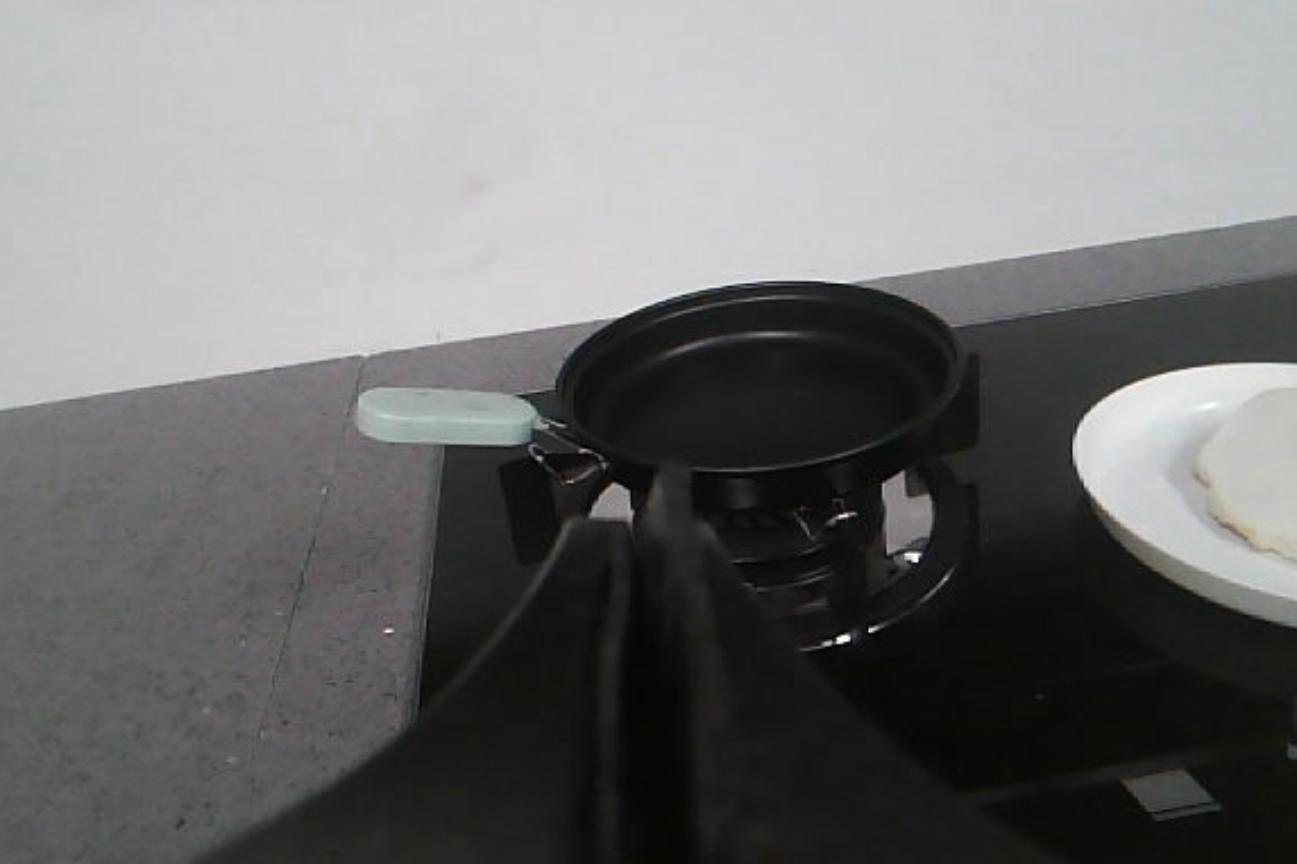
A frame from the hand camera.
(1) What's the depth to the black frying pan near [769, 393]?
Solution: 499 mm
